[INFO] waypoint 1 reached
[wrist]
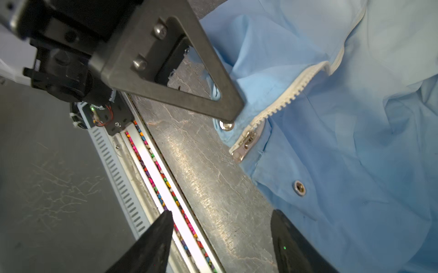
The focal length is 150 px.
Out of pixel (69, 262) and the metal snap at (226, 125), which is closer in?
The metal snap at (226, 125).
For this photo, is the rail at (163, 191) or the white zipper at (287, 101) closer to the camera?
The white zipper.
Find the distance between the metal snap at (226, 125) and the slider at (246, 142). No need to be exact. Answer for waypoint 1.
About 2 centimeters.
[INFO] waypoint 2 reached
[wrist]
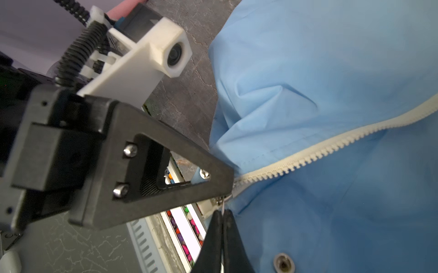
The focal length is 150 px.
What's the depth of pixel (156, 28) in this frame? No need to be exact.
About 11 centimeters.
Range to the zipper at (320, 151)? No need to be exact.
About 10 centimeters.
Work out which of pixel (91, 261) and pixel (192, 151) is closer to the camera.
Pixel (192, 151).
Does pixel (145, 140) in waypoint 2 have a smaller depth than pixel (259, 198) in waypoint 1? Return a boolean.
True
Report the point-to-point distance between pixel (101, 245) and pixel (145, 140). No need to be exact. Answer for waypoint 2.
About 32 centimeters.
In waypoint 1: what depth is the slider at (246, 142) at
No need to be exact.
About 11 centimeters.
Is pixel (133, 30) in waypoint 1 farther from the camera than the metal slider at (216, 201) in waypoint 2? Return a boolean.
False
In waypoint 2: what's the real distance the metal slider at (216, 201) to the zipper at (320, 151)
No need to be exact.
About 7 centimeters.
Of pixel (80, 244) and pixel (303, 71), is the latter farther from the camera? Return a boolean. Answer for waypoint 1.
False
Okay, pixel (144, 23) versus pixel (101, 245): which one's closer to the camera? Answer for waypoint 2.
Pixel (144, 23).
